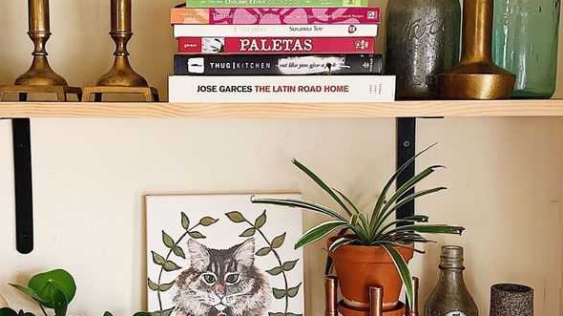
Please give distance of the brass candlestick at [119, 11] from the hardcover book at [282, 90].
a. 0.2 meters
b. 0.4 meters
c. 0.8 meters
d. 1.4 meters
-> a. 0.2 meters
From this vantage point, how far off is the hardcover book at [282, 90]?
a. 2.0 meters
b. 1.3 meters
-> b. 1.3 meters
